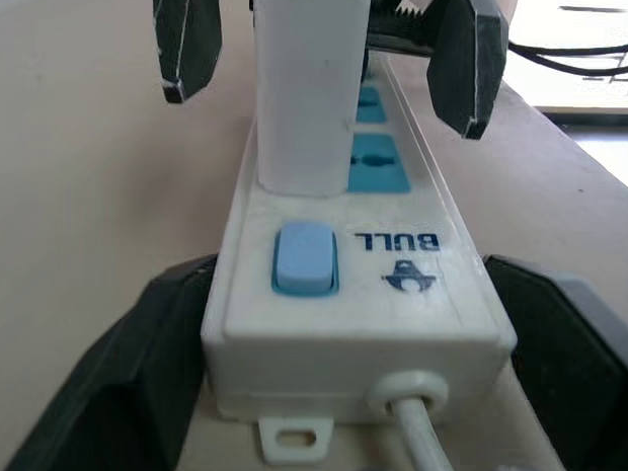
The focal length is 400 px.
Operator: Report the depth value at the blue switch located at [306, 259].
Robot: Depth: 8.0 cm.
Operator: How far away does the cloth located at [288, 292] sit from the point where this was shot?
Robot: The camera can't see the cloth from here.
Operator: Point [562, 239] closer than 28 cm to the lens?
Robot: yep
